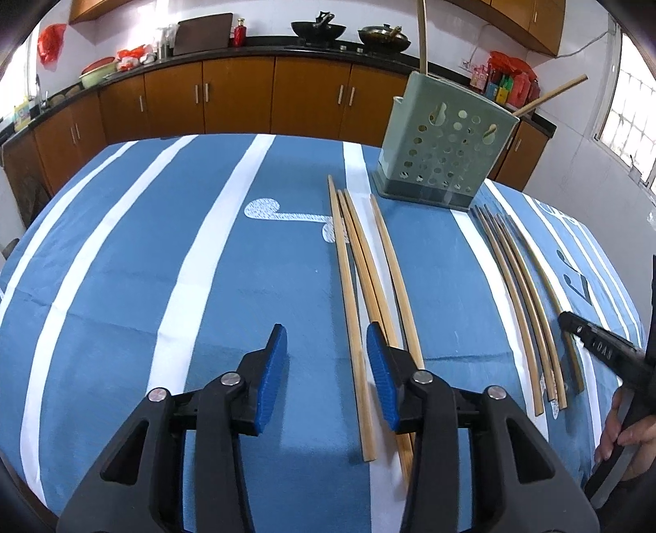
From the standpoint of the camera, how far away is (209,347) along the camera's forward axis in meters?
0.14

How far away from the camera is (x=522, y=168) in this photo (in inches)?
54.14

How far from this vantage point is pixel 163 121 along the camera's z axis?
40.87 inches

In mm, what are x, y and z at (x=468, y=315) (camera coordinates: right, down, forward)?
(114, 40, 179)

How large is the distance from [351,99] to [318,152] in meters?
1.06

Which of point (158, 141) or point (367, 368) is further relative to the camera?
point (158, 141)

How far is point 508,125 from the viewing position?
0.19 metres

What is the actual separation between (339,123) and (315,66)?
0.35m

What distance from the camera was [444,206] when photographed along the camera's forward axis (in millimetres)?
278

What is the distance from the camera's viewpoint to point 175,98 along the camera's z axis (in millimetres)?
955

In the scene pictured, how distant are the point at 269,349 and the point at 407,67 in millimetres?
1431

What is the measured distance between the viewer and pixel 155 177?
0.24m

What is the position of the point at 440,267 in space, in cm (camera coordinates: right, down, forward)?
(10.1, 0.1, 20.9)

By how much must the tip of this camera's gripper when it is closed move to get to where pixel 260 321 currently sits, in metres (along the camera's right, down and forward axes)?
(-0.042, 0.000, 0.022)

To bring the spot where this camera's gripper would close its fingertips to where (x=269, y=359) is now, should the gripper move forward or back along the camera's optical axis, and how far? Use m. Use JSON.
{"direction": "back", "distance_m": 0.039}

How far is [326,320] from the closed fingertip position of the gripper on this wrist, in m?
0.03

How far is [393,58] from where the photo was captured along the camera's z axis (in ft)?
3.62

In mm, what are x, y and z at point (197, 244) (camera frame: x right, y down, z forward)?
(-104, -17, 185)

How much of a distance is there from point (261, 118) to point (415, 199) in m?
1.21

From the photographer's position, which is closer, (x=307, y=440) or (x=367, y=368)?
(x=307, y=440)

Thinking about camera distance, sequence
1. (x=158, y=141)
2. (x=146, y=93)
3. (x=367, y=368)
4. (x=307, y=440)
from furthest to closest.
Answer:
1. (x=146, y=93)
2. (x=158, y=141)
3. (x=367, y=368)
4. (x=307, y=440)

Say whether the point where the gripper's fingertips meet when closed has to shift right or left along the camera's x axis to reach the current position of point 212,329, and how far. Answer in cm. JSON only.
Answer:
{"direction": "left", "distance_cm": 7.1}

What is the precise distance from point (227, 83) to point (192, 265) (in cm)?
127.8

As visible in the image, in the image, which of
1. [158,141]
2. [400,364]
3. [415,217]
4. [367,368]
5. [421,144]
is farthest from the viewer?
[158,141]

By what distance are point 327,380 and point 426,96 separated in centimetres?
23.8

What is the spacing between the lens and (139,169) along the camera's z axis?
25.4cm

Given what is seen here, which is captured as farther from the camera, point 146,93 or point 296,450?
point 146,93
